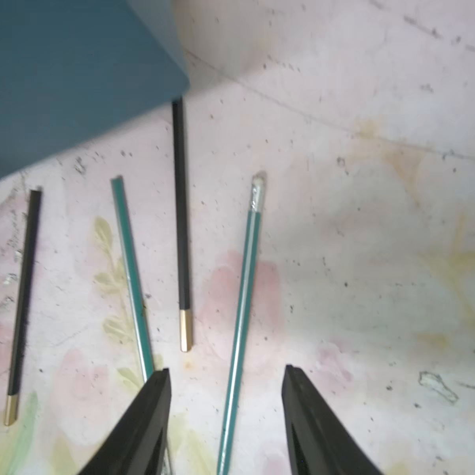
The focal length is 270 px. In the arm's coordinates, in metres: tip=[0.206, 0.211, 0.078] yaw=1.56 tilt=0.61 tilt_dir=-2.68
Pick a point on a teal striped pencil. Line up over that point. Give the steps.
Teal striped pencil: pixel (243, 296)
Where the gripper would land: (259, 332)
Offset right in the picture: about -0.009 m
Offset up in the picture: about 0.020 m
Picture right, in the arm's axes = (cos(yaw), sin(yaw)) = (cos(1.56), sin(1.56)) = (0.011, 1.000)
Picture up, in the arm's axes = (-sin(yaw), cos(yaw)) = (-1.000, 0.011)
Move = offset right * picture right + offset up * picture up = -0.009 * (0.011, 1.000) + 0.020 * (-1.000, 0.011) = (-0.020, -0.009) m
New position = tip + move = (0.206, 0.211) + (-0.020, -0.009) = (0.186, 0.202) m
Distance to move = sqrt((-0.020)^2 + (-0.009)^2) = 0.022 m
Lined up already (within 0.02 m)? 0.022 >= 0.02, so no
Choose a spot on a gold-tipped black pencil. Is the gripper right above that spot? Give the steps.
Gold-tipped black pencil: pixel (181, 214)
Where the gripper would land: (259, 332)
Offset right in the picture: about -0.048 m
Offset up in the picture: about 0.066 m
Picture right, in the arm's axes = (cos(yaw), sin(yaw)) = (cos(1.56), sin(1.56)) = (0.011, 1.000)
Picture up, in the arm's axes = (-sin(yaw), cos(yaw)) = (-1.000, 0.011)
Move = offset right * picture right + offset up * picture up = -0.048 * (0.011, 1.000) + 0.066 * (-1.000, 0.011) = (-0.067, -0.047) m
New position = tip + move = (0.206, 0.211) + (-0.067, -0.047) = (0.139, 0.164) m
Distance to move = sqrt((-0.067)^2 + (-0.047)^2) = 0.082 m
Lined up (within 0.02 m)? 0.082 >= 0.02, so no
